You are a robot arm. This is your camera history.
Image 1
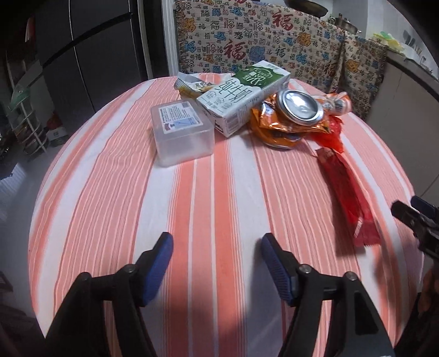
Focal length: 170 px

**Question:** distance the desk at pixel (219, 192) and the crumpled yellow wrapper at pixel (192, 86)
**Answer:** about 15.8 centimetres

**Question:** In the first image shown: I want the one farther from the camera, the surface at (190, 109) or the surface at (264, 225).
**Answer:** the surface at (190, 109)

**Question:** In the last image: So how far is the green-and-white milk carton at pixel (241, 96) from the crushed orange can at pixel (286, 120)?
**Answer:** about 5.6 centimetres

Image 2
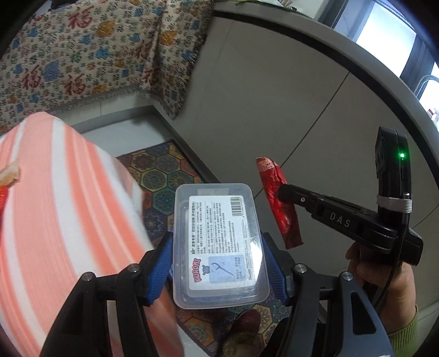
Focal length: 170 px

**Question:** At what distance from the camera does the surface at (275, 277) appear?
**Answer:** about 7.7 centimetres

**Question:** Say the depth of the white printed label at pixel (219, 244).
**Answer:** about 10.1 centimetres

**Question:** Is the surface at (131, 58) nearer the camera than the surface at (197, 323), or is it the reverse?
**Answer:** the surface at (197, 323)

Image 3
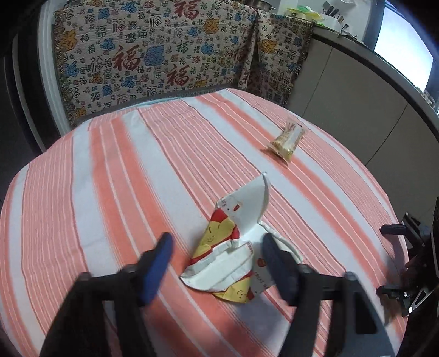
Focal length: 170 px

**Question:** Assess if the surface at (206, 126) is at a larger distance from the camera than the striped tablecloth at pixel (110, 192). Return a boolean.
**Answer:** true

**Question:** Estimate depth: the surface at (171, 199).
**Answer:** about 14.0 centimetres

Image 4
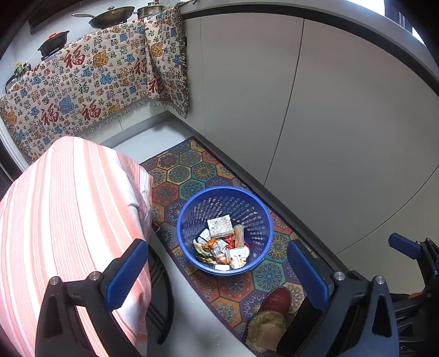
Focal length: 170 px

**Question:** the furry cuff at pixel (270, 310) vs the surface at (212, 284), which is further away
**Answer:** the surface at (212, 284)

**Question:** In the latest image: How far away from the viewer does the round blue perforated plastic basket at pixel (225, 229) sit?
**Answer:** about 56.6 centimetres

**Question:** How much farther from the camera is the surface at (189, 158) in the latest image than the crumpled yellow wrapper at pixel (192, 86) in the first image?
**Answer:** 70.6 centimetres

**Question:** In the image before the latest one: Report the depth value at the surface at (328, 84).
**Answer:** about 52.9 centimetres

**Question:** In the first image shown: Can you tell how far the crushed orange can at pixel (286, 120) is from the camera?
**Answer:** about 15.9 centimetres

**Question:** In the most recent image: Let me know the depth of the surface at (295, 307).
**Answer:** about 46.1 centimetres

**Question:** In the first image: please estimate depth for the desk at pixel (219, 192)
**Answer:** about 15.1 centimetres

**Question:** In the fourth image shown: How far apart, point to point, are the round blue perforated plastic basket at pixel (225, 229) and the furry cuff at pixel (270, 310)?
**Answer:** about 31.9 centimetres

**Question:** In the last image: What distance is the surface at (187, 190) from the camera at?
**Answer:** about 77.7 centimetres

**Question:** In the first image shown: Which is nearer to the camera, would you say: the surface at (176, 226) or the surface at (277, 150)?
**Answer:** the surface at (176, 226)

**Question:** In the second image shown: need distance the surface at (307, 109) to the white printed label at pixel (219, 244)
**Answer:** about 41.4 centimetres

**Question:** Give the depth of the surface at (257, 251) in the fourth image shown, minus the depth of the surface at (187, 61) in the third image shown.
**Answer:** -12.5 centimetres

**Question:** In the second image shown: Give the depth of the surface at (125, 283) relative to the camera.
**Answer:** about 5.9 centimetres

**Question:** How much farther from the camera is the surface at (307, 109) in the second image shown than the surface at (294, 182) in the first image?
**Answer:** 19.1 centimetres

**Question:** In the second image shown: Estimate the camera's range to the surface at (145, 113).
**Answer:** about 97.2 centimetres

